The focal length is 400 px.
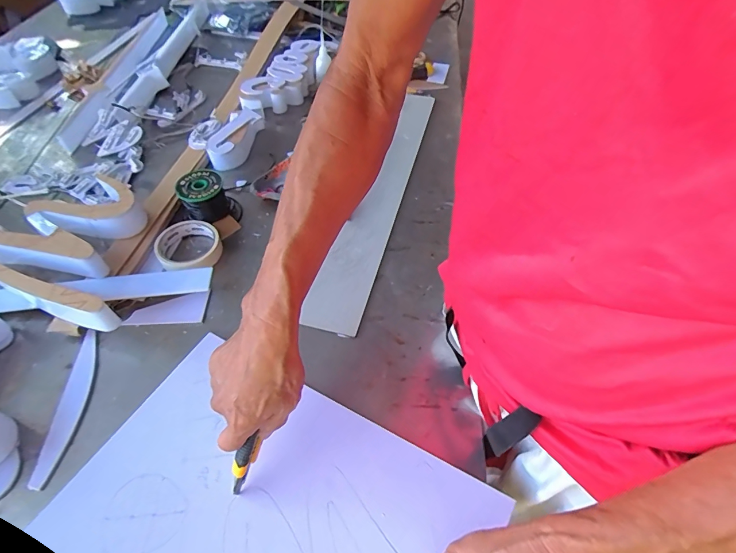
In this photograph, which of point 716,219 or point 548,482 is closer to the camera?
point 716,219

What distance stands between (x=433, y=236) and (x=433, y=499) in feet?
1.205

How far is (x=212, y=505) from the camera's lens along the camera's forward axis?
15.73 inches

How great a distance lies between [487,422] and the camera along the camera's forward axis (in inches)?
17.66

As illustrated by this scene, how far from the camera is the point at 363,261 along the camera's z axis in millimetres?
594

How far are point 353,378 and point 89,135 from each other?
2.303 ft

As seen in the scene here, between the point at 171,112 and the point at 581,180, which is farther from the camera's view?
the point at 171,112

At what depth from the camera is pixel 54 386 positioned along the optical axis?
484mm

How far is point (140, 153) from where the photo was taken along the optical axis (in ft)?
2.484

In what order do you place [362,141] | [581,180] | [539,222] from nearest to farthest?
[581,180]
[539,222]
[362,141]

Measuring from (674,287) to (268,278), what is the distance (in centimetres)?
27.0

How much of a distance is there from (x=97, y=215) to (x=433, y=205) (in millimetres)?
509

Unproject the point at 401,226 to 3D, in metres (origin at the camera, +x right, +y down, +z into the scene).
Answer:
(0.053, -0.079, 0.640)

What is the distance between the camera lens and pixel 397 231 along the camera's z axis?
0.634 metres

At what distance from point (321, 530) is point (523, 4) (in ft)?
1.443

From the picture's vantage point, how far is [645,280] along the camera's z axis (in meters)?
0.196

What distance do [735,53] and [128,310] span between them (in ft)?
2.034

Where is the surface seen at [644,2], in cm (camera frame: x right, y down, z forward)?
(10.4, -10.3, 15.2)

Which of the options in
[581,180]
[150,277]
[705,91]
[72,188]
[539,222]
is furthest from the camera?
[72,188]

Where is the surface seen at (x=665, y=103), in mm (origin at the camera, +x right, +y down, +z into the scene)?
(120, -69, 162)

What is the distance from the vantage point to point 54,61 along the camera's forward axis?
95.8cm

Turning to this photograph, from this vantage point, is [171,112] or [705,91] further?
[171,112]

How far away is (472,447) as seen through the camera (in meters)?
0.482
